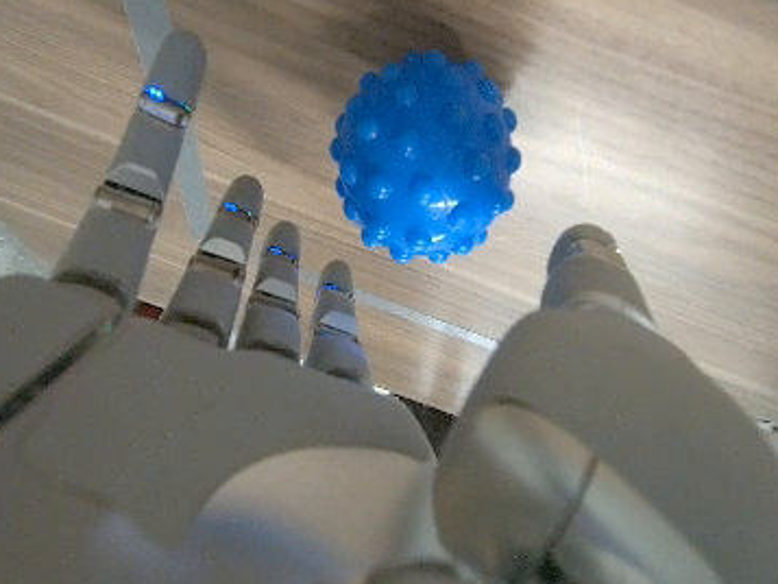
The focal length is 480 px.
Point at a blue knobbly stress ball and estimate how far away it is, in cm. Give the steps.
Pixel: (428, 160)
Edge pixels: (334, 157), (519, 157)
Span in the image = 519 - 334 = 185 px
Physical span ≈ 5.4 cm
Distance from the camera = focal length × physical span / span in the image = 480 × 5.4 / 185 = 14.0 cm
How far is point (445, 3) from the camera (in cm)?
14.4
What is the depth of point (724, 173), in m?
0.165
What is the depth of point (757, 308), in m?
0.224
